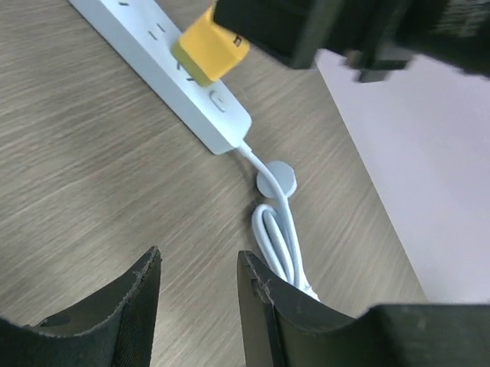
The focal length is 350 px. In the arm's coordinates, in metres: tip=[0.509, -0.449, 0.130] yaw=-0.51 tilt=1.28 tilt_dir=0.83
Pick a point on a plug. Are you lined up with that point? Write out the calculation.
Plug: at (210, 48)
Spot straight below the gripper: (104, 280)
Gap right in the image ≈ 0.035 m
Gap up in the image ≈ 0.161 m
Image right, in the arm's axes = (cos(yaw), sin(yaw)) = (cos(-0.51), sin(-0.51)) = (0.873, -0.488)
Image up, in the arm's axes = (-sin(yaw), cos(yaw)) = (0.488, 0.873)
Move = gap right × image right + gap up × image up = 0.035 × (0.873, -0.488) + 0.161 × (0.488, 0.873) = (0.109, 0.123) m
New position = tip + move = (0.509, -0.449) + (0.109, 0.123) = (0.618, -0.326) m
Distance to move = √(0.109² + 0.123²) = 0.164 m
Lined up (within 0.02 m)? 0.164 ≥ 0.02, so no
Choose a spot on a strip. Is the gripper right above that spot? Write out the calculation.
Strip: at (217, 123)
Spot straight below the gripper: (104, 280)
Gap right in the image ≈ 0.071 m
Gap up in the image ≈ 0.130 m
Image right, in the arm's axes = (cos(yaw), sin(yaw)) = (cos(-0.51), sin(-0.51)) = (0.873, -0.488)
Image up, in the arm's axes = (-sin(yaw), cos(yaw)) = (0.488, 0.873)
Move = gap right × image right + gap up × image up = 0.071 × (0.873, -0.488) + 0.130 × (0.488, 0.873) = (0.125, 0.079) m
New position = tip + move = (0.509, -0.449) + (0.125, 0.079) = (0.634, -0.370) m
Distance to move = √(0.125² + 0.079²) = 0.148 m
Lined up (within 0.02 m)? 0.148 ≥ 0.02, so no
